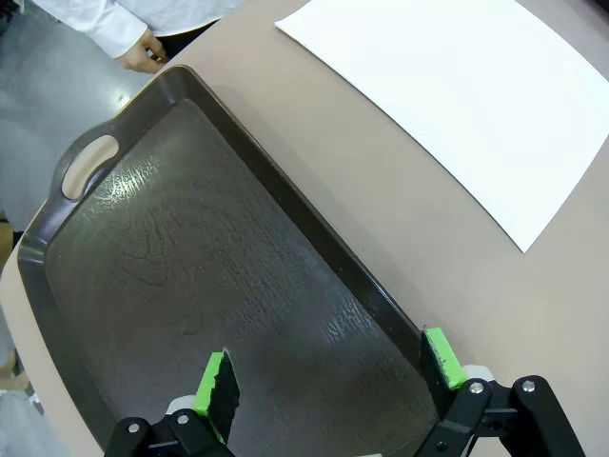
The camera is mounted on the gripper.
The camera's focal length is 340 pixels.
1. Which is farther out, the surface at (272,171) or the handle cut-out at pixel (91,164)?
the handle cut-out at pixel (91,164)
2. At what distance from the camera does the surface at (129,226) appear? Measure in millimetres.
about 279 mm
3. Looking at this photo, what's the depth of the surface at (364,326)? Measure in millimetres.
about 237 mm
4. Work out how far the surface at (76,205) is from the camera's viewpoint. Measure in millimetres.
about 296 mm
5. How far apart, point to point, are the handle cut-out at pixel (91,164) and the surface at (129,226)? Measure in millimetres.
about 92 mm
